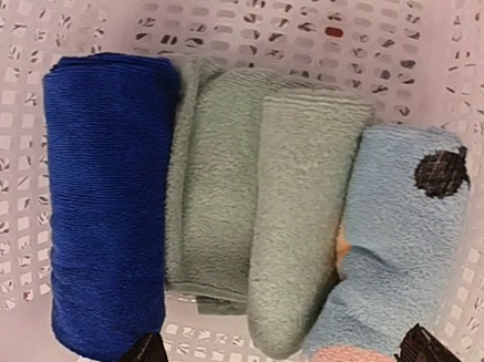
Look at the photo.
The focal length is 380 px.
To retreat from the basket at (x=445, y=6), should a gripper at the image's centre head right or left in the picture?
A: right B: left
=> B
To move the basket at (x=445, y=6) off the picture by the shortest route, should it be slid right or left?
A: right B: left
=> A
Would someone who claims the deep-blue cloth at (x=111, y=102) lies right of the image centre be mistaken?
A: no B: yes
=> B
